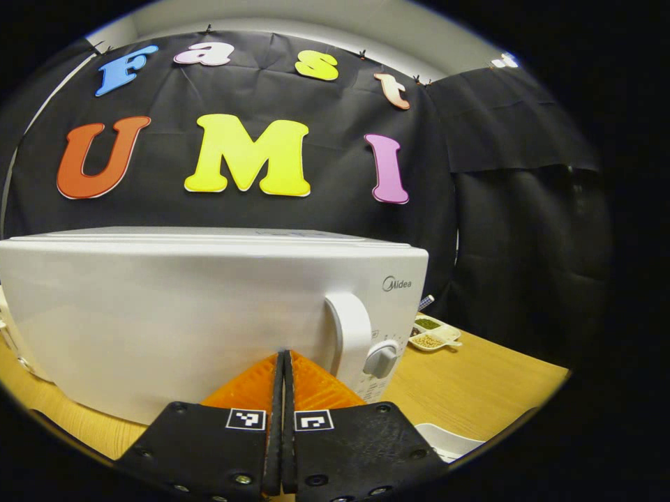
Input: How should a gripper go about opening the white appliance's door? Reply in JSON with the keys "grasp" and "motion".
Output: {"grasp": "close the fingers around the curved vertical handle on the front", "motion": "pull steadily outward and let the door swing on its hinge"}
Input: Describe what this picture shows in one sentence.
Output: A gripper with orange fingertips faces a white Midea microwave on a wooden table, with colourful letters spelling "Fast UMI" on a black curtain behind it.
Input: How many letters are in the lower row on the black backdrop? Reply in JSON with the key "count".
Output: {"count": 3}
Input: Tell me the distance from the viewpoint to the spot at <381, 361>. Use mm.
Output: 164 millimetres
